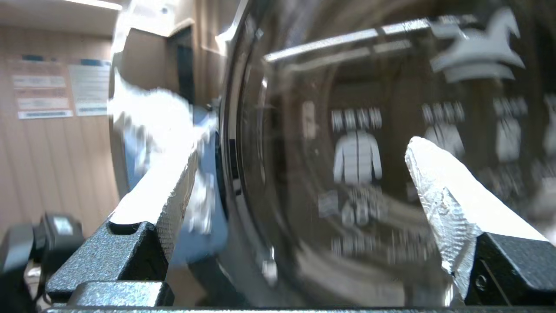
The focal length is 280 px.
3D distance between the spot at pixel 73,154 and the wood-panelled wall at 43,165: 14cm.
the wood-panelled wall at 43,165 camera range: 150cm.
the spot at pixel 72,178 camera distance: 157cm.
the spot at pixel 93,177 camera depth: 165cm.
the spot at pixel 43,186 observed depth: 148cm.
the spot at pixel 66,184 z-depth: 155cm.
